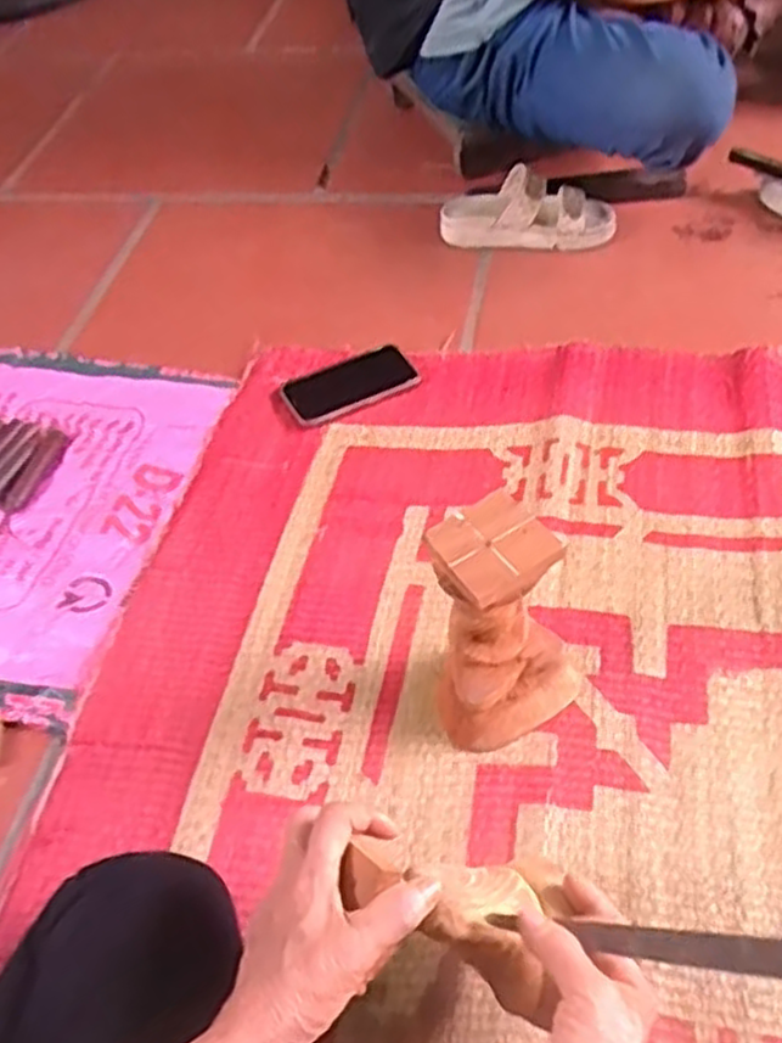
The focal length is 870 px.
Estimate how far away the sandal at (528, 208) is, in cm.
115.1
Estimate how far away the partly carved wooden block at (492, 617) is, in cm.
68.9
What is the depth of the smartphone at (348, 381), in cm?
99.7
